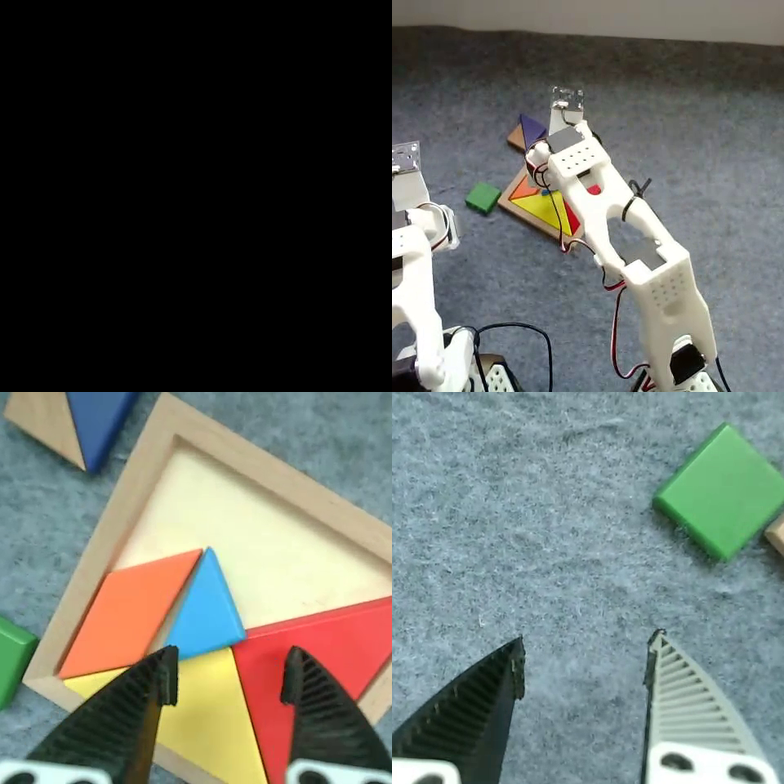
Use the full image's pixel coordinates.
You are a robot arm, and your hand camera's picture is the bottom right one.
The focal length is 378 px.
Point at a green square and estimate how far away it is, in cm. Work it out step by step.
Position in the image: (724, 488)
Edge pixels: (687, 461), (759, 530)
Size in pixels = √((759 − 687)² + (530 − 461)²) = 100 px
True size ≈ 3.5 cm
Distance = focal length × true size / size in pixels = 378 × 3.5 / 100 = 13.2 cm
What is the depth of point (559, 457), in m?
0.143
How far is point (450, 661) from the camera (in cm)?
15.4
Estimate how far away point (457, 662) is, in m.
0.154
